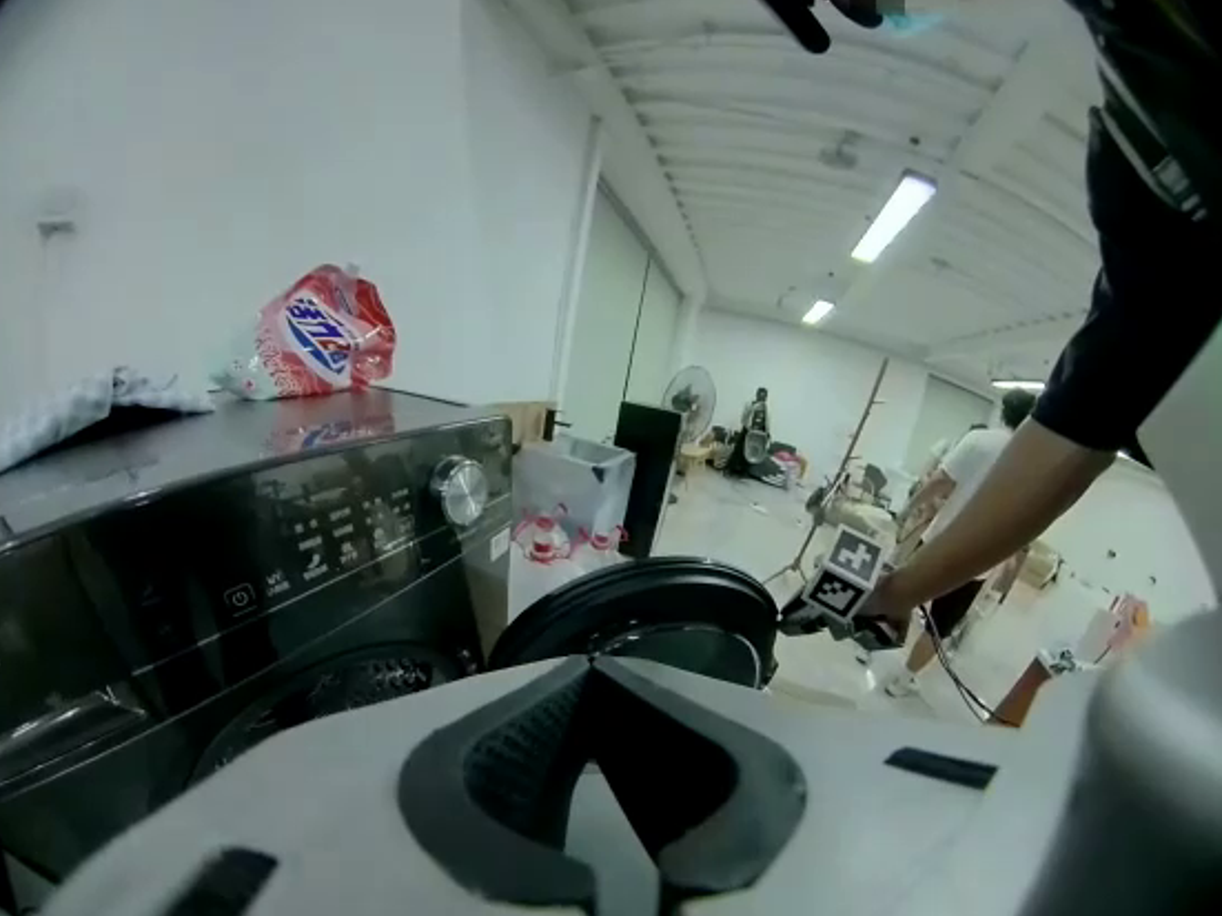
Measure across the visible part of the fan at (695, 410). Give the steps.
Real span ≈ 67.5 cm
Edges: (681, 374), (704, 432)
Apparent span = √((704 - 681)² + (432 - 374)²) = 62 px
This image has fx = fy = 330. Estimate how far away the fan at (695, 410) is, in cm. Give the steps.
Depth = focal length · real span / apparent span = 330 · 67.5 / 62 = 359.3 cm
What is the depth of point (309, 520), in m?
0.18
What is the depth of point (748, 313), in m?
4.62
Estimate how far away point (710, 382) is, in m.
3.21
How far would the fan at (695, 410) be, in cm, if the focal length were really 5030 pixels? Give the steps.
Depth = focal length · real span / apparent span = 5030 · 67.5 / 62 = 5476.2 cm
